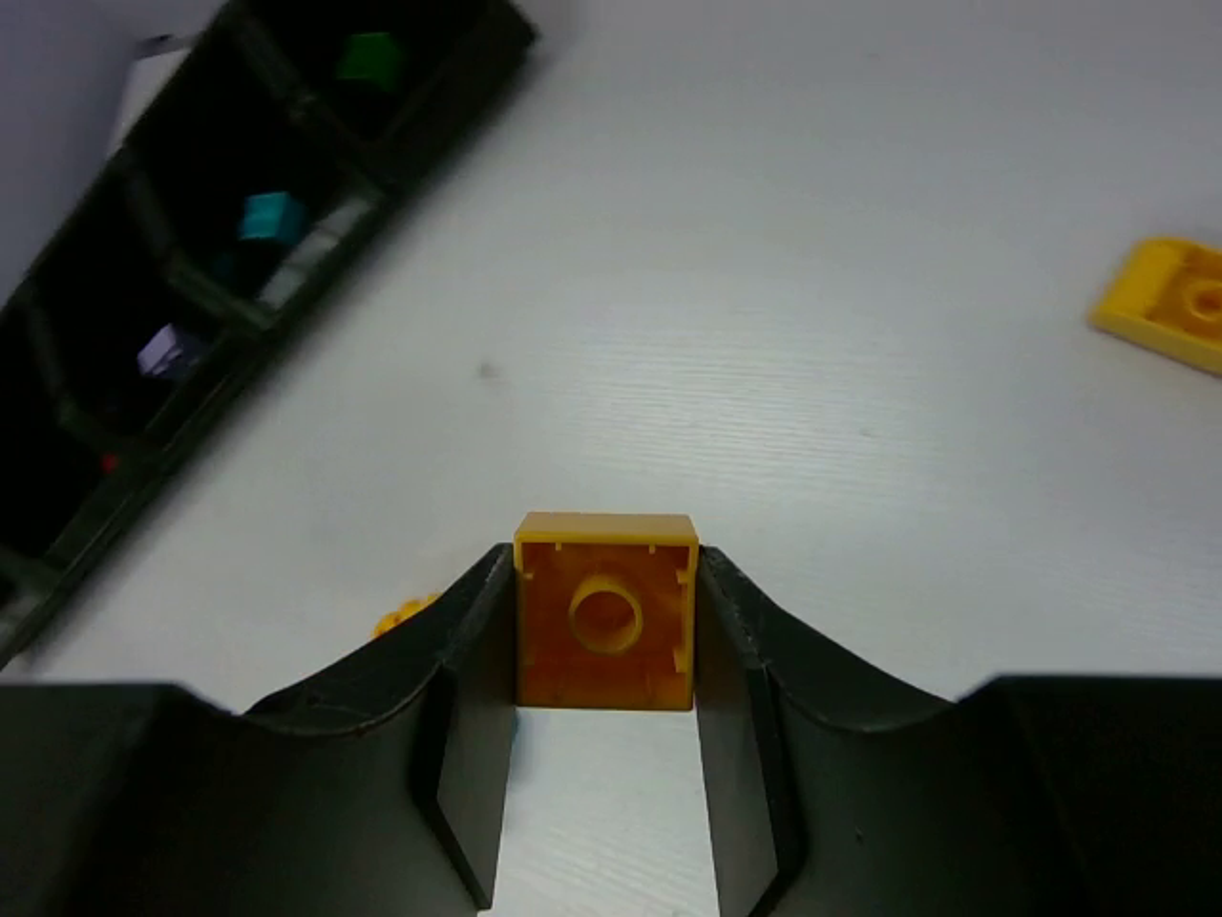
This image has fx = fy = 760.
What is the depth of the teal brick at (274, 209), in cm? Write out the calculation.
True span ≈ 3.3 cm
Edge pixels: (270, 240), (277, 192)
Span in pixels = √((277 - 270)² + (240 - 192)²) = 49 px
Distance from the camera = focal length · true span / span in pixels = 760 · 3.3 / 49 = 51.2 cm
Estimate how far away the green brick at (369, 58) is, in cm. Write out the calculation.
True span ≈ 3.8 cm
Edge pixels: (344, 51), (401, 67)
Span in pixels = √((401 - 344)² + (67 - 51)²) = 59 px
Distance from the camera = focal length · true span / span in pixels = 760 · 3.8 / 59 = 48.9 cm
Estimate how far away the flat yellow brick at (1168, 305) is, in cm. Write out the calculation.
True span ≈ 3.7 cm
Edge pixels: (1152, 350), (1193, 241)
Span in pixels = √((1193 - 1152)² + (350 - 241)²) = 116 px
Distance from the camera = focal length · true span / span in pixels = 760 · 3.7 / 116 = 24.2 cm
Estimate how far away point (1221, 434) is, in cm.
25.3
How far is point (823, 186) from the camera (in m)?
0.339
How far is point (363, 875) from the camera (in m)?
0.061
